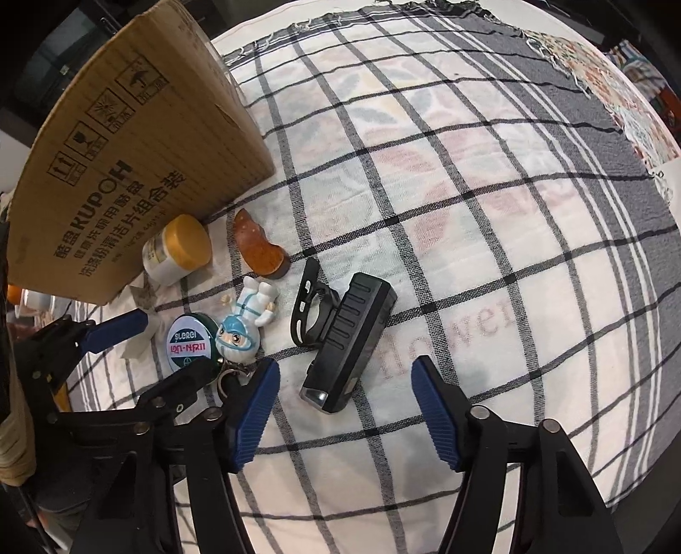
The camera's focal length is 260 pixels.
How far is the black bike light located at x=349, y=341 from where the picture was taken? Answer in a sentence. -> The black bike light located at x=349, y=341 sits 12.1 centimeters from the camera.
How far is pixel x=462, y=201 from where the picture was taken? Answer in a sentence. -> Pixel x=462, y=201 sits 14.7 centimeters from the camera.
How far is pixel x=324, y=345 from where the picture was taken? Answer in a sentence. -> Pixel x=324, y=345 sits 12.4 centimeters from the camera.
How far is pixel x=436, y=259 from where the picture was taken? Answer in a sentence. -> Pixel x=436, y=259 sits 14.5 centimeters from the camera.
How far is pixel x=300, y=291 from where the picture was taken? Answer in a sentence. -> Pixel x=300, y=291 sits 14.6 centimeters from the camera.
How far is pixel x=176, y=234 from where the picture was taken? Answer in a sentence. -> Pixel x=176, y=234 sits 13.9 centimeters from the camera.
